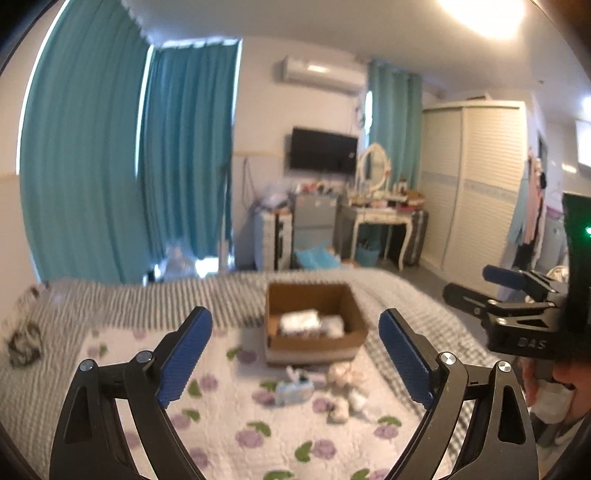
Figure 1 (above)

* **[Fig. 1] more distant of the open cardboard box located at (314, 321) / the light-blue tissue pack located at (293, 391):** the open cardboard box
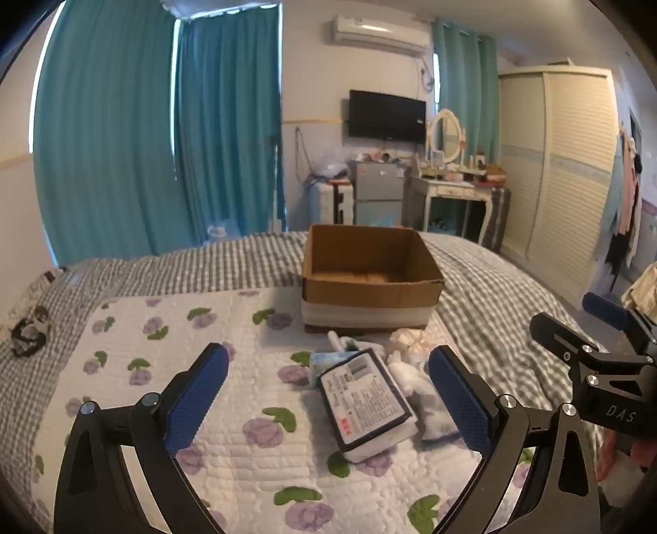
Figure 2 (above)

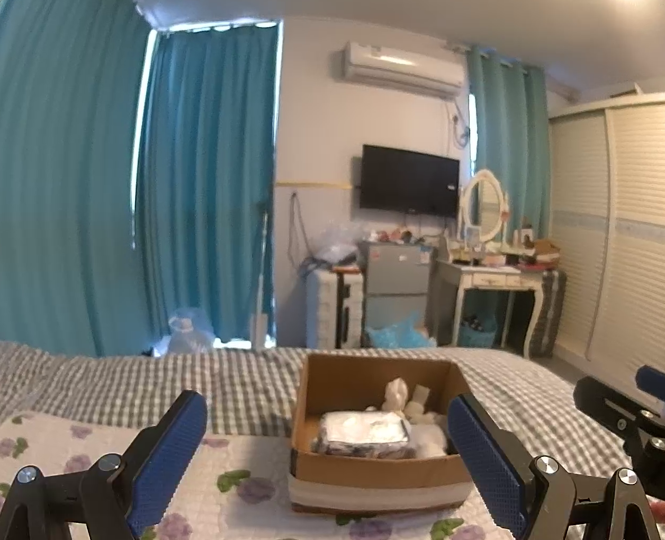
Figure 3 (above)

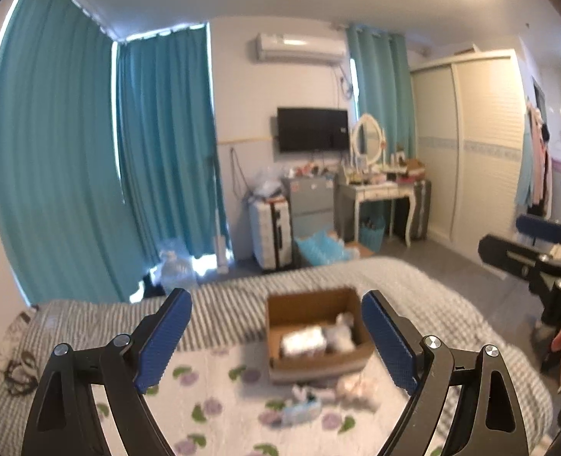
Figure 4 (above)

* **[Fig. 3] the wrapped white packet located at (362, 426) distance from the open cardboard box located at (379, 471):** 0.05 meters
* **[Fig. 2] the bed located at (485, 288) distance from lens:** 0.47 meters
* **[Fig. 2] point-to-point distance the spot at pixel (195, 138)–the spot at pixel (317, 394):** 2.25 meters
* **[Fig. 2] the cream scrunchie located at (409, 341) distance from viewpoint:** 0.35 meters
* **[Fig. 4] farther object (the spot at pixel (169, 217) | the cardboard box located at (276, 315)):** the spot at pixel (169, 217)
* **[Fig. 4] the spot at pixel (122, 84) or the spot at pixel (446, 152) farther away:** the spot at pixel (446, 152)
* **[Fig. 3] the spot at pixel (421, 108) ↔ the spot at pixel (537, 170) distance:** 1.09 meters
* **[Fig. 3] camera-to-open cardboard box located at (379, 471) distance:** 0.26 meters
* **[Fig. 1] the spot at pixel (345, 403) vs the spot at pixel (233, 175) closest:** the spot at pixel (345, 403)
